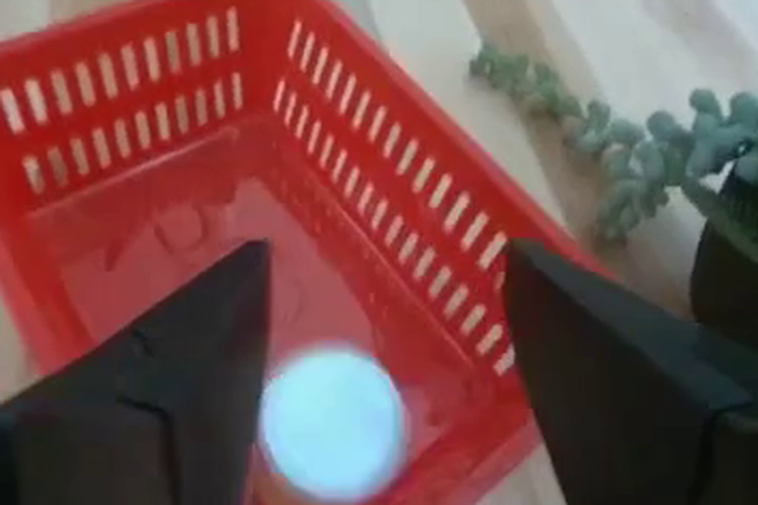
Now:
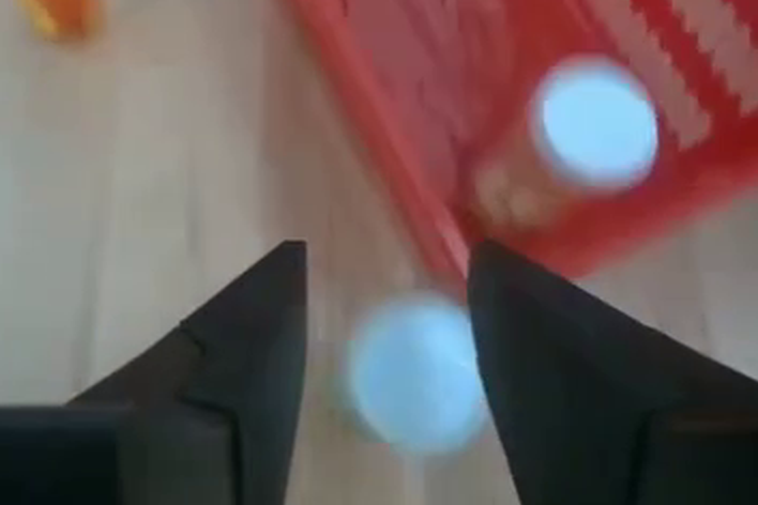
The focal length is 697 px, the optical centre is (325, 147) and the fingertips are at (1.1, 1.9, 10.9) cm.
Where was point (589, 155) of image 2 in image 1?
[319, 469]
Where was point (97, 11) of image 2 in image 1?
out of view
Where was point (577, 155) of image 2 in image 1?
[305, 470]
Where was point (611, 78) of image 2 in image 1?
[351, 349]
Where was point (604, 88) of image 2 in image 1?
[343, 364]
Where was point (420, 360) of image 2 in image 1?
out of view
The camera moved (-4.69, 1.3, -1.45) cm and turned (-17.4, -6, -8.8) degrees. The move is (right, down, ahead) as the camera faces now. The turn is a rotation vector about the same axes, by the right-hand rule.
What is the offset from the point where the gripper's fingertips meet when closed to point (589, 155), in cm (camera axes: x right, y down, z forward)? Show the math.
Match in image 1: (319, 469)
Lens distortion: small
Without the rotation = (319, 469) rotated by (17.4, 6, 8.8) degrees = (360, 239)
Parallax in x = 360 − 589 = -229 px
Pixels from centre = 360 − 325 = 35 px
Depth = (focal length × move right − pixels from centre × move ahead) ÷ parallax = (697 × (-4.69) − 35 × (-1.45)) ÷ (-229) = (-3268.93 − (-50.75)) ÷ (-229) = -3218.18 ÷ (-229) = 14.1 cm
Right of the camera = (x − centre x) × depth ÷ focal length = (589 − 325) × 14.1 ÷ 697 = 5.3 cm
Down from the camera = (y − centre y) × depth ÷ focal length = (155 − 147) × 14.1 ÷ 697 = 0.2 cm
Offset = (right, down, depth) − fingertips = (5.3, 0.2, 14.1) − (1.1, 1.9, 10.9) = (4.2, -1.7, 3.2) cm
Is that point where the fingertips would close? no
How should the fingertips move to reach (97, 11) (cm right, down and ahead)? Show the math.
Match in image 1: out of view, so can't triangulate
Estimated depth ≈ 20.9 cm
Right of the camera = (x − centre x) × depth ÷ focal length = (97 − 325) × 20.9 ÷ 697 = -6.8 cm
Down from the camera = (y − centre y) × depth ÷ focal length = (11 − 147) × 20.9 ÷ 697 = -4.1 cm
Offset = (right, down, depth) − fingertips = (-6.8, -4.1, 20.9) − (1.1, 1.9, 10.9) = (-7.9, -6.0, 10.0) cm
Is that point where the fingertips would close? no
